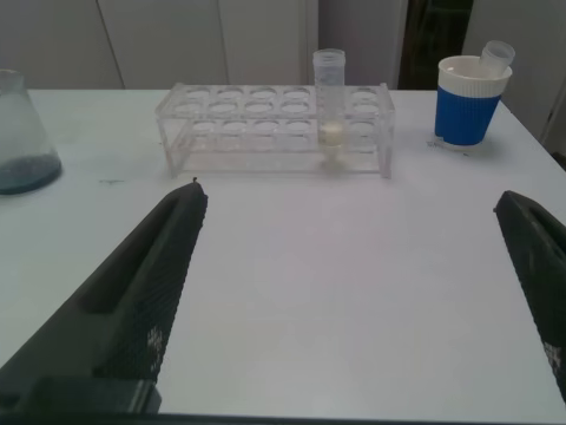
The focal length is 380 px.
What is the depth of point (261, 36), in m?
1.141
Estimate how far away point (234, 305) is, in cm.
28.5
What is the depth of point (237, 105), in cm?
40.9
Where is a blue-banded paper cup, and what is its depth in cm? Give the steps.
Pixel: (469, 92)
Endpoints: (449, 146), (478, 58)
Apparent size = sqrt((478 - 449)**2 + (146 - 58)**2) = 93 px
Actual size ~ 10.4 cm
Distance = focal length * actual size / apparent size = 380 * 10.4 / 93 = 42.5 cm
